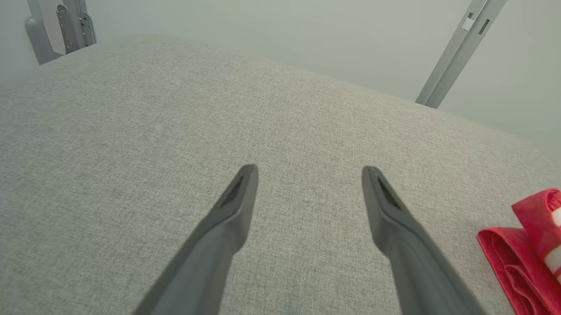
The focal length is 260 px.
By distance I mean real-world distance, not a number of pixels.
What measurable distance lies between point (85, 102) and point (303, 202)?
0.227 metres

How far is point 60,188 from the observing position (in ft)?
0.596

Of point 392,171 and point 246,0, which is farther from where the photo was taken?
point 246,0

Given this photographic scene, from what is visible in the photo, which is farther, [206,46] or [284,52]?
[284,52]

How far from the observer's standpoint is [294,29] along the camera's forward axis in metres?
0.674

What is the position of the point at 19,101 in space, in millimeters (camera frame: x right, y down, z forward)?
(-243, -52, 247)

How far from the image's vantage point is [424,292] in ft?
0.189

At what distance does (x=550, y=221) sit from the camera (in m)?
0.163

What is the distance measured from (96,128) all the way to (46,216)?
3.51 inches

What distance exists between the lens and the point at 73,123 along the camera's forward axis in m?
0.230

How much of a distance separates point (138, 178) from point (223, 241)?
0.150 metres

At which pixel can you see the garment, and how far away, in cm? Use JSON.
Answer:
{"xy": [540, 275], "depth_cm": 16.3}

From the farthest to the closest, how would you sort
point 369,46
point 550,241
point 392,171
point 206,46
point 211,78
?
point 369,46 → point 206,46 → point 211,78 → point 392,171 → point 550,241

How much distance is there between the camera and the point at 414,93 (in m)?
0.706

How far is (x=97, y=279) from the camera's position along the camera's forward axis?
5.80 inches

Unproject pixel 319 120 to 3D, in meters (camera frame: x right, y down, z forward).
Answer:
(0.046, -0.043, 0.296)

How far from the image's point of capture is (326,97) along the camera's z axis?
346mm

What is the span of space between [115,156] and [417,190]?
0.852ft
